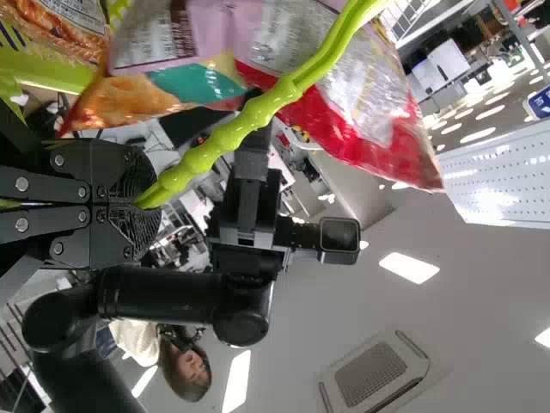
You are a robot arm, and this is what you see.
If you stretched a string from the spot at 52,346 straight to the spot at 64,250, how long would it be?
A. 22.1 centimetres
B. 37.6 centimetres
=> B. 37.6 centimetres
More than 32 centimetres between the camera and the spot at 51,311?
A. No
B. Yes
=> B. Yes
The spot at 248,30 closer than the spot at 147,314?
A. No
B. Yes
=> B. Yes
